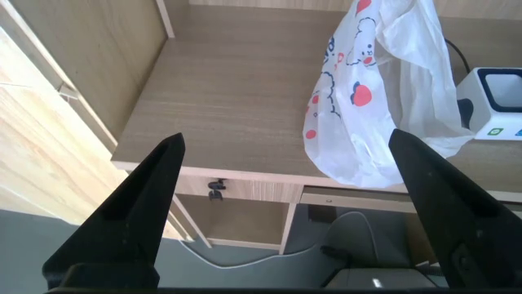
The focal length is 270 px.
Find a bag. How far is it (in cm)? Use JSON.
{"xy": [373, 89], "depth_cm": 33.3}
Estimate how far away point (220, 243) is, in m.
1.05
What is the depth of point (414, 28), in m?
0.46
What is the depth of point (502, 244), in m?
0.07
